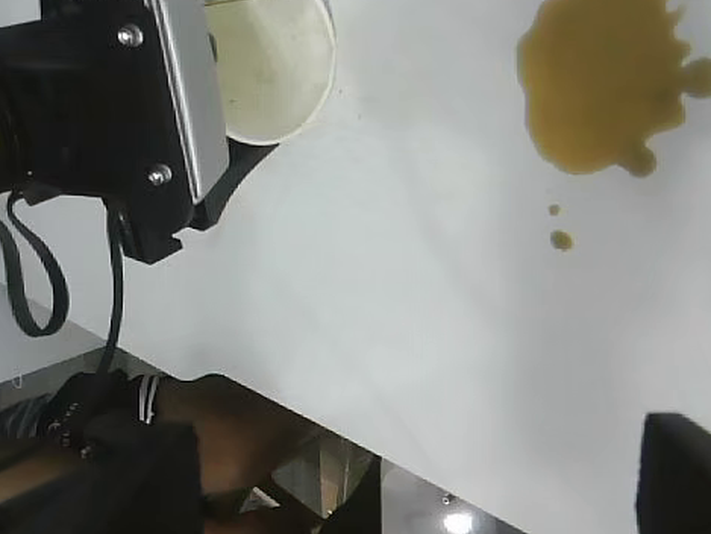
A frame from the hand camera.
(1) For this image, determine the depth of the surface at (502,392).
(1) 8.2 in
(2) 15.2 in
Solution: (2)
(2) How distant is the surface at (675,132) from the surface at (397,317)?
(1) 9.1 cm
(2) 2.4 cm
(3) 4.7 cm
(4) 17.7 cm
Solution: (4)
